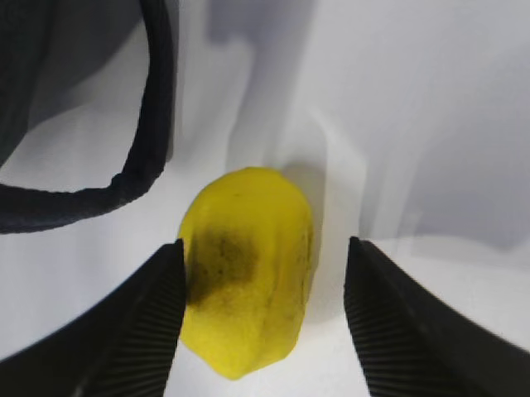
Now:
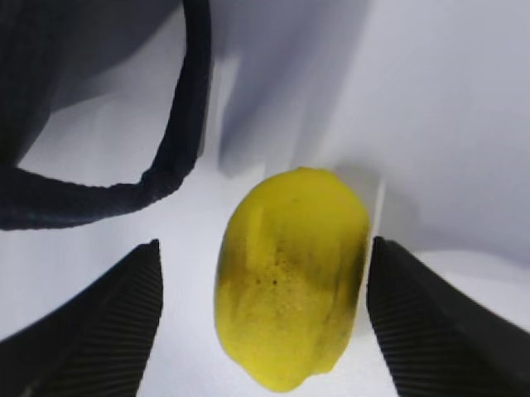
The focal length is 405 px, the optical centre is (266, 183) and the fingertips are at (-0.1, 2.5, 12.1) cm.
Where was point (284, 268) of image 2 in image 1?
[228, 258]
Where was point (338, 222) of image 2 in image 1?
[276, 215]
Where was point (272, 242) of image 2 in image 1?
[217, 235]
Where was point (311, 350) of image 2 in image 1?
[258, 333]
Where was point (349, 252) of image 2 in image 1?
[290, 241]
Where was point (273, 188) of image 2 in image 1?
[221, 186]
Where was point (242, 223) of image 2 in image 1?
[191, 220]
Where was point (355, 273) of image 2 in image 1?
[295, 260]
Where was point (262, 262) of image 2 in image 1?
[209, 254]
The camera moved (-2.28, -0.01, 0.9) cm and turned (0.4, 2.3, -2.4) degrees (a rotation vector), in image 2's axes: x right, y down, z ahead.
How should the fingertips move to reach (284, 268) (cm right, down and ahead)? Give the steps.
In image 1: (228, 258)
Lens distortion: small
Corrected for the turn = (228, 258) rotated by (-0.4, -2.3, 2.4) degrees = (208, 259)
Disparity in x = 208 - 284 = -76 px
Pixels from centre = 208 - 266 = -58 px
Depth = (focal length × move right - pixels from centre × move ahead) / disparity = (405 × (-2.28) - (-58) × 0.9) / (-76) = (-923.4 - (-52.2)) / (-76) = -871.2 / (-76) = 11.5 cm
Right of the camera = (x - centre x) × depth / focal length = (284 - 266) × 11.5 / 405 = 0.5 cm
Down from the camera = (y - centre y) × depth / focal length = (268 - 183) × 11.5 / 405 = 2.4 cm
From the fingertips = (right, down, depth) - fingertips = (0.5, 2.4, 11.5) - (-0.1, 2.5, 12.1) = (0.6, -0.1, -0.6) cm
Between the fingers? yes
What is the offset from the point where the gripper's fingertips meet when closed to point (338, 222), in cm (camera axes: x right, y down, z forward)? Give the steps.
In image 1: (276, 215)
Lens distortion: small
Corrected for the turn = (276, 215) rotated by (-0.4, -2.3, 2.4) degrees = (258, 218)
Disparity in x = 258 - 338 = -80 px
Pixels from centre = 258 - 266 = -8 px
Depth = (focal length × move right - pixels from centre × move ahead) / disparity = (405 × (-2.28) - (-8) × 0.9) / (-80) = (-923.4 - (-7.2)) / (-80) = -916.2 / (-80) = 11.5 cm
Right of the camera = (x - centre x) × depth / focal length = (338 - 266) × 11.5 / 405 = 2.0 cm
Down from the camera = (y - centre y) × depth / focal length = (222 - 183) × 11.5 / 405 = 1.1 cm
From the fingertips = (right, down, depth) - fingertips = (2.0, 1.1, 11.5) - (-0.1, 2.5, 12.1) = (2.1, -1.4, -0.6) cm
Between the fingers? maybe
